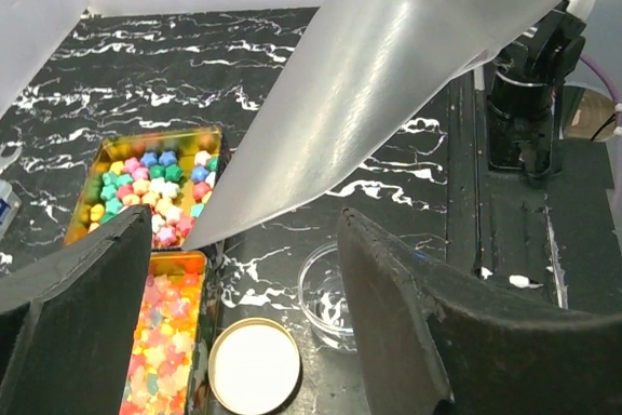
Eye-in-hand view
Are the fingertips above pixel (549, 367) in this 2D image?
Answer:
yes
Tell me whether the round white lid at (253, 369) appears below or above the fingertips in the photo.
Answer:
below
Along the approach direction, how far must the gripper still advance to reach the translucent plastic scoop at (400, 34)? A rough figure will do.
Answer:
2 cm
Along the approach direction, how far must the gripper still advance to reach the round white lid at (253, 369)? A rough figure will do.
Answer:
4 cm
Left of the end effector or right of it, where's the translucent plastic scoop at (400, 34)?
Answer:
right
